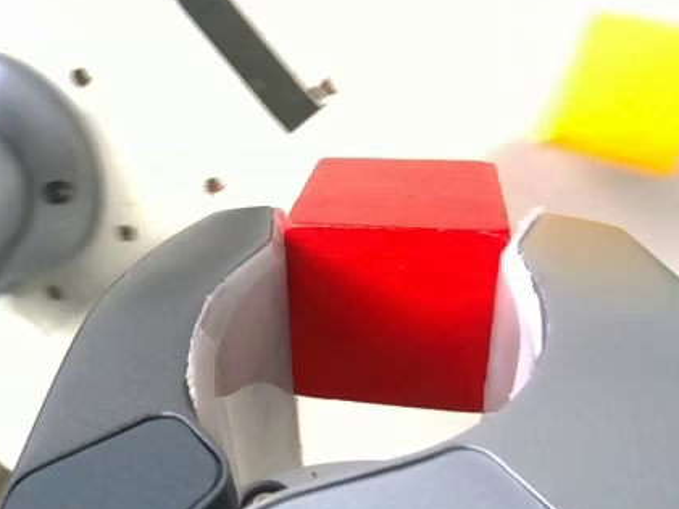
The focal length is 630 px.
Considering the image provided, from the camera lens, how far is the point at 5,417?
0.35m

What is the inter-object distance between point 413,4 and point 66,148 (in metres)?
0.15

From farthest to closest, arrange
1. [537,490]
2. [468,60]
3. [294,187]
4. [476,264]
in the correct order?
[294,187] → [468,60] → [476,264] → [537,490]

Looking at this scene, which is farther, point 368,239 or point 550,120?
point 550,120

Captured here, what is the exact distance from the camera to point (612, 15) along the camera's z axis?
179 mm

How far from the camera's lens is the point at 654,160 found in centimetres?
19.2

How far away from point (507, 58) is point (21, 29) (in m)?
0.19

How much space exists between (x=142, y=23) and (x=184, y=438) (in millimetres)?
212

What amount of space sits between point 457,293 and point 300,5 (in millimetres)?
161

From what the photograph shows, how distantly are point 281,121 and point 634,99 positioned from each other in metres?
0.12

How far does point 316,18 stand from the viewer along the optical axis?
230 mm

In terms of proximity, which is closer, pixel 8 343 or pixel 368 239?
pixel 368 239

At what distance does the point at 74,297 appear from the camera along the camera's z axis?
0.30 meters

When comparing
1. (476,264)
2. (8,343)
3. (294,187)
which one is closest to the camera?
(476,264)

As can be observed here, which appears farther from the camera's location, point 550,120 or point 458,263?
point 550,120

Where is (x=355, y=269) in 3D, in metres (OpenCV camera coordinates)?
(0.003, 0.003, 0.105)

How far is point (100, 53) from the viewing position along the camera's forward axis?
248 millimetres

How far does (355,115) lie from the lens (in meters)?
0.24

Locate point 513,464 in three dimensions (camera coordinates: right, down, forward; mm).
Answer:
(17, 20, 62)

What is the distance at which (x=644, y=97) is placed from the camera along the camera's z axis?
0.19 m

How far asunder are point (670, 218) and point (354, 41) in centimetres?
13.2

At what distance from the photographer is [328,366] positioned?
113 mm

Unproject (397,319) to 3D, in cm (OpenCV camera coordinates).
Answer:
(1.0, 1.1, 10.7)
